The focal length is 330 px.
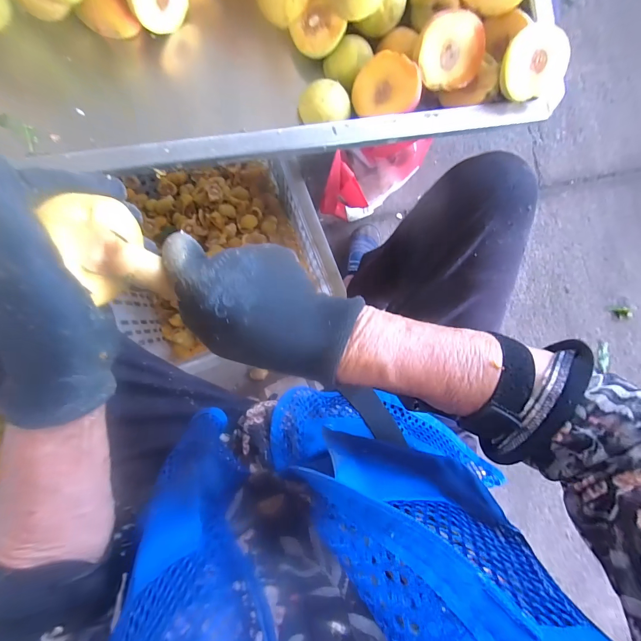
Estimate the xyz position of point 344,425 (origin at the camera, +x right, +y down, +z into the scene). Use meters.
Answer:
(0.024, 0.104, 0.329)

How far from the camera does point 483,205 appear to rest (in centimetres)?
35.0

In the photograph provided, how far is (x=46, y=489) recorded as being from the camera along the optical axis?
0.614ft

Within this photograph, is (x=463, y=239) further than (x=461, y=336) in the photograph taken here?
Yes

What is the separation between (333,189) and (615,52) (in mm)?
1041

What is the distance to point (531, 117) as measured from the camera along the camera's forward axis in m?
0.356

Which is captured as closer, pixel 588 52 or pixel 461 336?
pixel 461 336

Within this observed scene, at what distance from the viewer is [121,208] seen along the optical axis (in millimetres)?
208

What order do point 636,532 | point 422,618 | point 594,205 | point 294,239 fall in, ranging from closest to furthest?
point 422,618
point 636,532
point 294,239
point 594,205

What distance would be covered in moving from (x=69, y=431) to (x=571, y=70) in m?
1.284

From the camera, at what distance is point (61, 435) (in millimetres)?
188

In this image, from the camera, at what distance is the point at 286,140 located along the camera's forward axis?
0.319 m

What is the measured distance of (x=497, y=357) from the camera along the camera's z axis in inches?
8.30

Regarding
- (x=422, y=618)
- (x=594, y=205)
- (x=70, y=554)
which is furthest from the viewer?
(x=594, y=205)

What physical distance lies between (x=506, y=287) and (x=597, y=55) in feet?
3.367

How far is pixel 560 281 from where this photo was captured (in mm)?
863

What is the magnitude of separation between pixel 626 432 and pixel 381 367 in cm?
13.8

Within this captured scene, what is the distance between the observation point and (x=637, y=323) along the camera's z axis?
0.895 meters

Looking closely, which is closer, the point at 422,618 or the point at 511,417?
the point at 422,618

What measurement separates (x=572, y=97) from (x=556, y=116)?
0.268 feet

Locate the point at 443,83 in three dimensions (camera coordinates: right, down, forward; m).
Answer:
(0.127, -0.245, 0.345)

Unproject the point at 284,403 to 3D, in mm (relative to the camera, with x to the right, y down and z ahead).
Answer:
(-38, 85, 344)

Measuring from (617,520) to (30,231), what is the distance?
0.331 m
